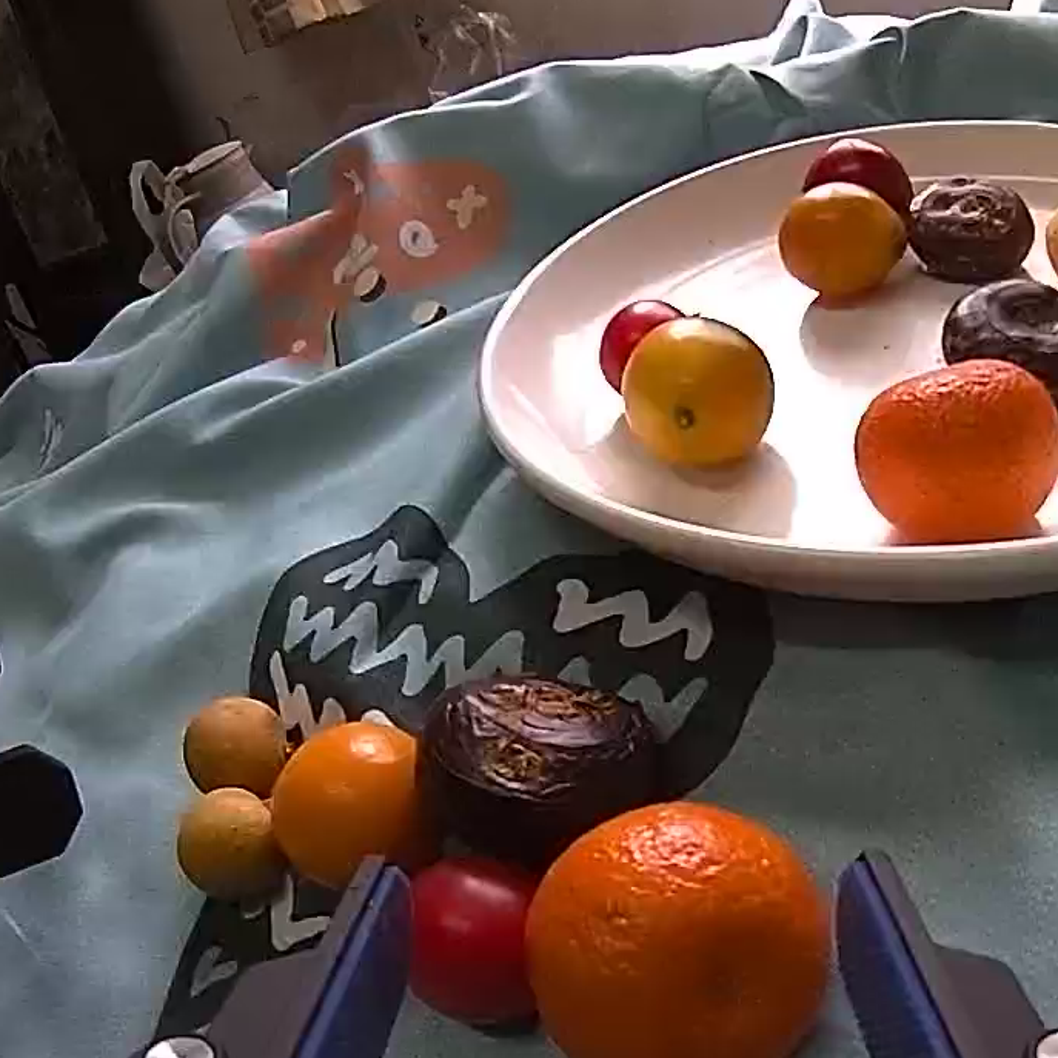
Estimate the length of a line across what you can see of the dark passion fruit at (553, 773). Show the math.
Real span ≈ 4.4 cm
Edge pixels: (422, 773), (662, 773)
Apparent span = 662 − 422 = 240 px
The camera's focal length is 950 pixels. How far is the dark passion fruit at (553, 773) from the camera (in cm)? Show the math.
Distance = focal length × real span / apparent span = 950 × 4.4 / 240 = 17.4 cm
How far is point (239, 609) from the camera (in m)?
0.260
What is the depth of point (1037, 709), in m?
0.167
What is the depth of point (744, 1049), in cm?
12.6
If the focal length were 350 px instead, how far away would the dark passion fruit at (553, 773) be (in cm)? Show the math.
Distance = focal length × real span / apparent span = 350 × 4.4 / 240 = 6.4 cm
